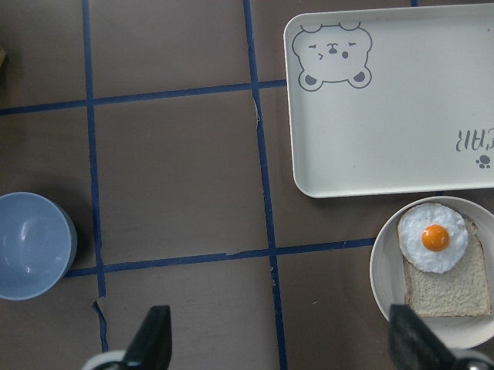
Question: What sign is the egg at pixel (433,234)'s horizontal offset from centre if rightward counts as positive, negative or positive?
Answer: positive

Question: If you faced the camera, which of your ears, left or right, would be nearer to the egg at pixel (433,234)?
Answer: left

